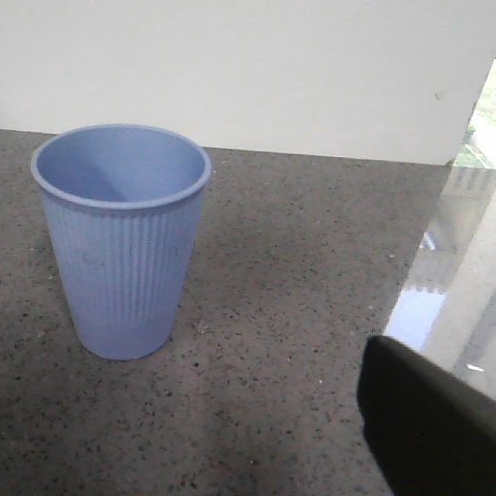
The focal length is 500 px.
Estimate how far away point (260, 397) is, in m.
0.261
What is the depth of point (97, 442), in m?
0.235
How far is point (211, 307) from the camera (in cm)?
31.4
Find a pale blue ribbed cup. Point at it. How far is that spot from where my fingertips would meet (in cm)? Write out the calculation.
Where the fingertips would meet: pixel (178, 374), depth ≈ 11.7 cm
Pale blue ribbed cup: pixel (122, 185), depth ≈ 27.5 cm
Ahead = object depth - fingertip depth = 27.5 - 11.7 = 15.8 cm
Right of the fingertips ≈ -3.0 cm
Down from the fingertips ≈ -6.0 cm
Distance = sqrt(ahead^2 + right^2 + down^2) = sqrt(15.8^2 + (-3.0)^2 + (-6.0)^2) = 17.2 cm
